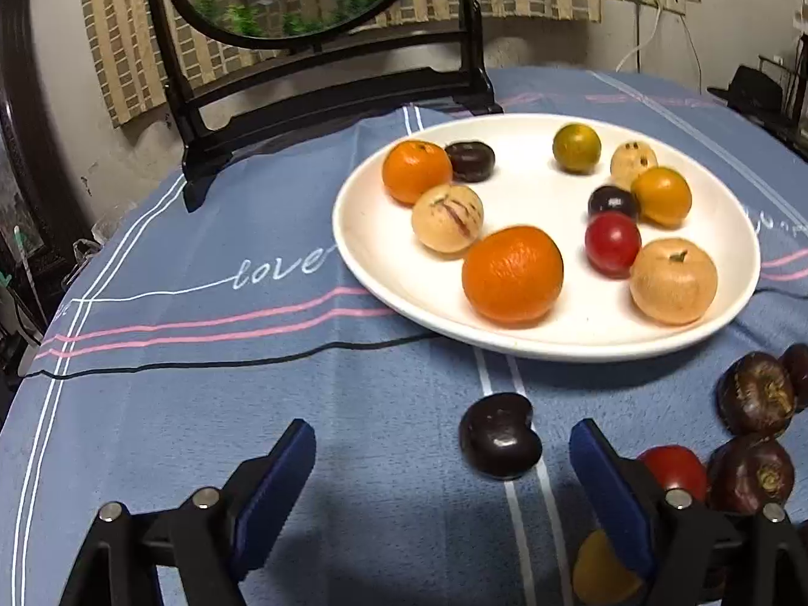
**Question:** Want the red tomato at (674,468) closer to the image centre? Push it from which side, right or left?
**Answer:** Right.

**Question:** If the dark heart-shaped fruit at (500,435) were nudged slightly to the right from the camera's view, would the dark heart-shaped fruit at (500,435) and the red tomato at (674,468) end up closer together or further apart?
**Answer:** Closer together.

